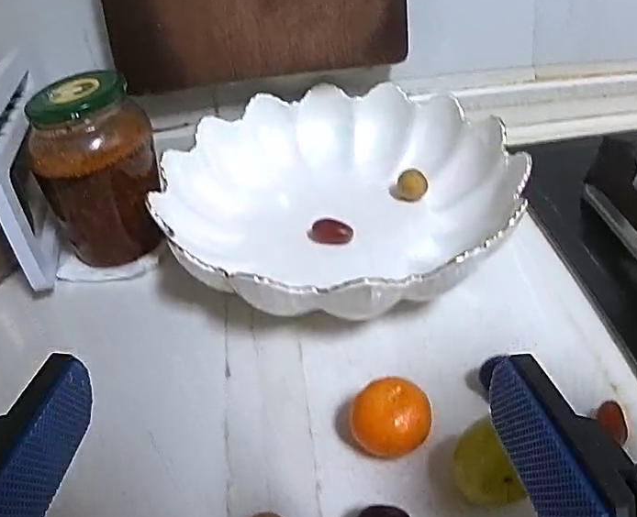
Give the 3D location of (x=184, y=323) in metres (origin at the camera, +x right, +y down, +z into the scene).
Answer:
(-0.097, 0.048, 0.401)

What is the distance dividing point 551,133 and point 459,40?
142mm

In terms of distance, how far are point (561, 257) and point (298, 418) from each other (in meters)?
0.237

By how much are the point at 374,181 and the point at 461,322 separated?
17.6 centimetres

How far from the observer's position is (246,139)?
50.4cm

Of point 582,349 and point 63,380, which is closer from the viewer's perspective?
point 63,380

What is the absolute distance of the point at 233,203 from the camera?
1.573 ft

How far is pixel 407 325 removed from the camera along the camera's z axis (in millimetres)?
379

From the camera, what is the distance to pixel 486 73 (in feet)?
1.821

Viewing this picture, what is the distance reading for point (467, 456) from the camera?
0.848ft

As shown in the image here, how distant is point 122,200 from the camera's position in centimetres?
41.5

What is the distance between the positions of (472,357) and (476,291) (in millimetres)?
61

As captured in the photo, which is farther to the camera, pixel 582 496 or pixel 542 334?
pixel 542 334

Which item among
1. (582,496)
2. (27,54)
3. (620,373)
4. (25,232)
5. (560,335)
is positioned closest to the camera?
(582,496)

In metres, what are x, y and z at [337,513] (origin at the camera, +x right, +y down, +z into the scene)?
(0.011, 0.136, 0.279)

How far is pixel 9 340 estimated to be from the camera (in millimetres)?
395

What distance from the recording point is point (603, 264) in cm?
39.7

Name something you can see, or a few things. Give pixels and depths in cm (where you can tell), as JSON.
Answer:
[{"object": "counter", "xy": [128, 411], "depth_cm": 34.2}, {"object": "white bowl", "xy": [482, 227]}]
